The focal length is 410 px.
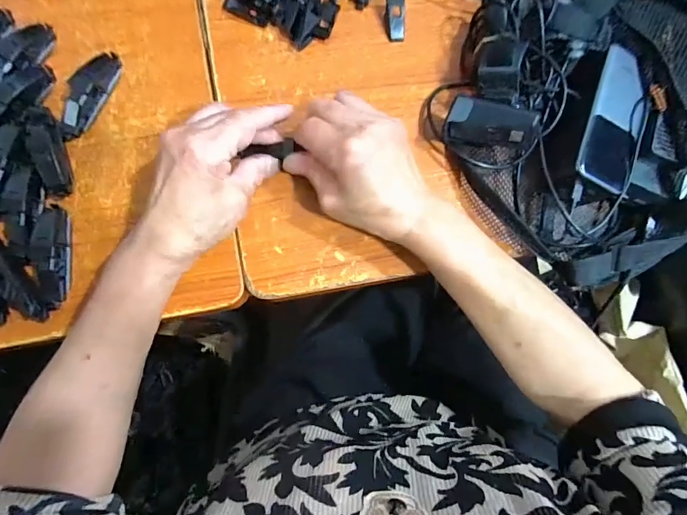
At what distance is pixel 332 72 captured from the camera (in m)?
0.40

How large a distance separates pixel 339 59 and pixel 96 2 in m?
0.22

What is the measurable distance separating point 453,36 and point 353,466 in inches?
15.72

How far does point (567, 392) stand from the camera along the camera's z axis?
0.29 meters

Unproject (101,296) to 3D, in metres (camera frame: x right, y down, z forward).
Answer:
(-0.166, 0.028, 0.295)

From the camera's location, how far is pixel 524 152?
1.227ft

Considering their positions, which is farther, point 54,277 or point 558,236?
point 558,236

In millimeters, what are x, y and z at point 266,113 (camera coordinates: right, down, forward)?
(-57, -108, 326)

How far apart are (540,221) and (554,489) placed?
0.23 m

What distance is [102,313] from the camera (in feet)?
0.96

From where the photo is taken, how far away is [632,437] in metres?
0.24

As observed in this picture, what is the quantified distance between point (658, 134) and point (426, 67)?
213 mm

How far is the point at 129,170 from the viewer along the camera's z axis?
36.9 cm

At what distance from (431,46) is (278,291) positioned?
279 mm

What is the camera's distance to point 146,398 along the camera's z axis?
755 mm

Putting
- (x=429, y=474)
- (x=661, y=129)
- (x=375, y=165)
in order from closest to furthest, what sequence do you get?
(x=429, y=474) < (x=375, y=165) < (x=661, y=129)

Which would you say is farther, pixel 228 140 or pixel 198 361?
pixel 198 361

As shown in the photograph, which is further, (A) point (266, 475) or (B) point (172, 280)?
(B) point (172, 280)

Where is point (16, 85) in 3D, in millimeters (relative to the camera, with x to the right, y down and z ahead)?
(-265, -139, 367)

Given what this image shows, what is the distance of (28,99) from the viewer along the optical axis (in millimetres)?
371

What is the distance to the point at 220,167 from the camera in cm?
30.1

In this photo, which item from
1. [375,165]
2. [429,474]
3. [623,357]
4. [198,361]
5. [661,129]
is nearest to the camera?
[429,474]

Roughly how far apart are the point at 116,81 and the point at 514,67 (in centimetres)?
33.9
